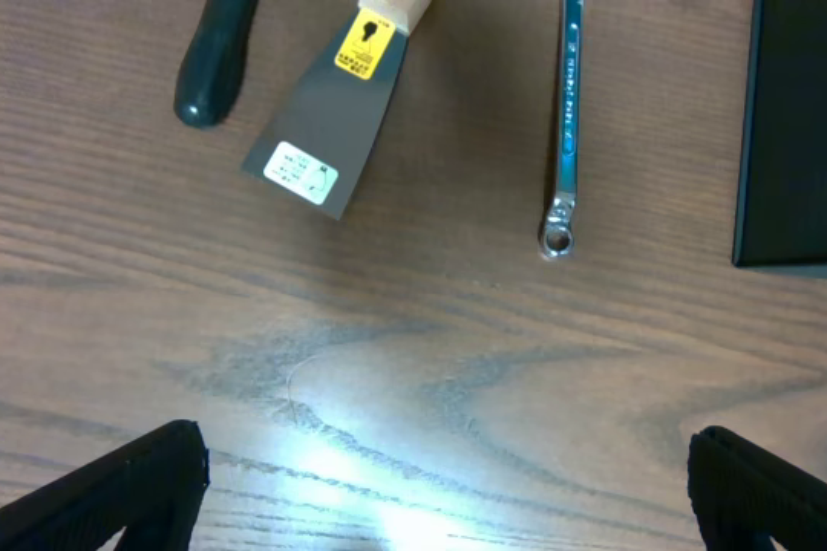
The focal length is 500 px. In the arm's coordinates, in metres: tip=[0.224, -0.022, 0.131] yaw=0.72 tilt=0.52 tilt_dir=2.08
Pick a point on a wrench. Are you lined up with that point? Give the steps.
Wrench: pixel (556, 231)
Where the gripper would land: (411, 362)
Offset right in the picture ≈ 0.068 m
Offset up in the picture ≈ 0.064 m
Picture right, in the arm's axes = (cos(yaw), sin(yaw)) = (cos(0.72), sin(0.72)) = (0.752, 0.659)
Picture up, in the arm's axes = (-sin(yaw), cos(yaw)) = (-0.659, 0.752)
Move = offset right * picture right + offset up * picture up = 0.068 * (0.752, 0.659) + 0.064 * (-0.659, 0.752) = (0.009, 0.093) m
Goal = tip + move = (0.224, -0.022) + (0.009, 0.093) = (0.233, 0.071) m
Length of the move = sqrt(0.009^2 + 0.093^2) = 0.093 m
Lined up (within 0.02 m)? 0.093 >= 0.02, so no
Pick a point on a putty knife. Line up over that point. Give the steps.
Putty knife: pixel (311, 150)
Where the gripper would land: (411, 362)
Offset right in the picture ≈ -0.047 m
Offset up in the picture ≈ 0.098 m
Picture right, in the arm's axes = (cos(yaw), sin(yaw)) = (cos(0.72), sin(0.72)) = (0.752, 0.659)
Picture up, in the arm's axes = (-sin(yaw), cos(yaw)) = (-0.659, 0.752)
Move = offset right * picture right + offset up * picture up = -0.047 * (0.752, 0.659) + 0.098 * (-0.659, 0.752) = (-0.100, 0.043) m
Goal = tip + move = (0.224, -0.022) + (-0.100, 0.043) = (0.124, 0.021) m
Length of the move = sqrt((-0.100)^2 + 0.043^2) = 0.109 m
Already lined up (within 0.02 m)? 0.109 >= 0.02, so no
